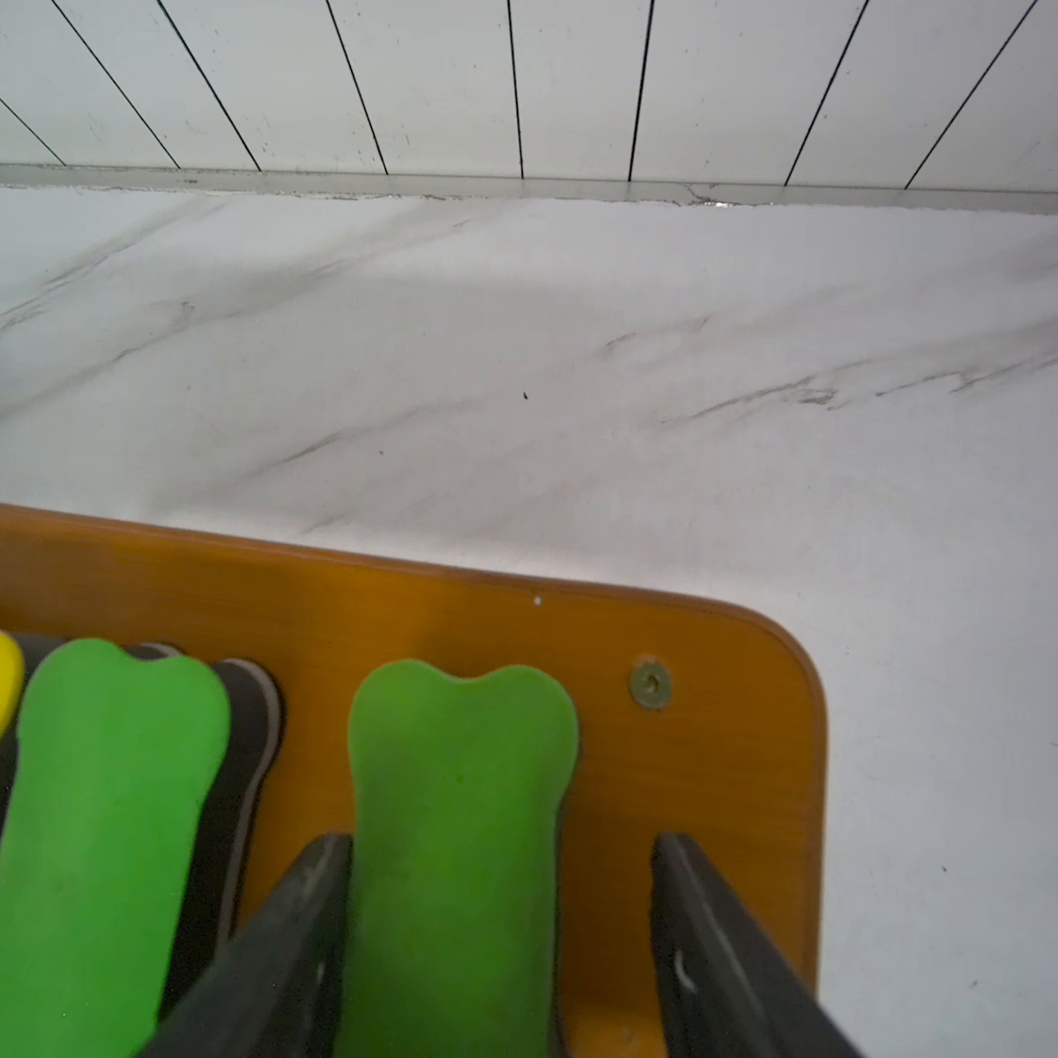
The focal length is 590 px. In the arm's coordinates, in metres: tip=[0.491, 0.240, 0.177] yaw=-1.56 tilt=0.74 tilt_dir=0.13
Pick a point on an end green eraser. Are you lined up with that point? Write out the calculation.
End green eraser: at (459, 790)
Going straight down, the gripper lands at: (505, 867)
Error right in the picture ≈ -0.007 m
Error up in the picture ≈ 0.012 m
Picture right, in the arm's axes = (cos(yaw), sin(yaw)) = (cos(-1.56), sin(-1.56)) = (0.011, -1.000)
Picture up, in the arm's axes = (-sin(yaw), cos(yaw)) = (1.000, 0.011)
Move = error right × picture right + error up × picture up = -0.007 × (0.011, -1.000) + 0.012 × (1.000, 0.011) = (0.012, 0.007) m
Target = tip + move = (0.491, 0.240) + (0.012, 0.007) = (0.503, 0.247) m
Distance to move = √(0.012² + 0.007²) = 0.014 m
Lined up (within 0.02 m)? 0.014 < 0.02, so yes
